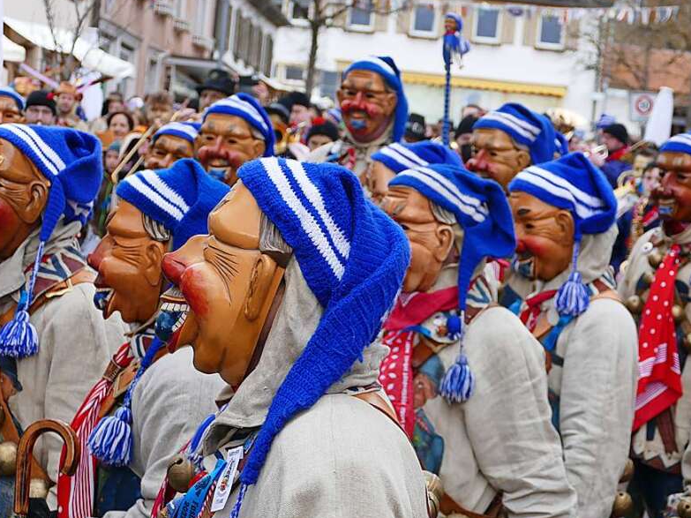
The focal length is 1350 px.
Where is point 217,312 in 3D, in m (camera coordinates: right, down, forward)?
(-0.25, 0.11, 2.66)

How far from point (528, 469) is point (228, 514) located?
2077 millimetres

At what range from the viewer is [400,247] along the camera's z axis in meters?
2.74

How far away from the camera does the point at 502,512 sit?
4654 mm

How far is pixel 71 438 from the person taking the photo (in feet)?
12.1

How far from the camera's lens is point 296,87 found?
46550 millimetres

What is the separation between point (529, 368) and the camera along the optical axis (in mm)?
4639

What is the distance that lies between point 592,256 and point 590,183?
32 centimetres

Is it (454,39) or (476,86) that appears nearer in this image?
(454,39)

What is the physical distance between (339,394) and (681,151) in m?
5.11

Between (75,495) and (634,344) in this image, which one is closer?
(75,495)

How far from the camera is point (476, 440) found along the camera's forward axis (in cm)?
464

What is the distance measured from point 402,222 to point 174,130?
382 centimetres

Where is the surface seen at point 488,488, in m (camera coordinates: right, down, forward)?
(0.49, 0.79, 4.67)

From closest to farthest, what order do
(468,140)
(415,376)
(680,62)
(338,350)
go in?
(338,350)
(415,376)
(468,140)
(680,62)

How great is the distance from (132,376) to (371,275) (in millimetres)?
1602

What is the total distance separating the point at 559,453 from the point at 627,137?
1111 cm

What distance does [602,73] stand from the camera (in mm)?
48481

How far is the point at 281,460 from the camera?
2.50m

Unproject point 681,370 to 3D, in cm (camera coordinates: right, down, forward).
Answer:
(176, 58, 704)

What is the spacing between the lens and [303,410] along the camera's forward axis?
8.49 ft

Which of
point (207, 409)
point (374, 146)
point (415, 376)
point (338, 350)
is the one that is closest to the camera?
point (338, 350)

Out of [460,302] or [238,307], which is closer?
[238,307]
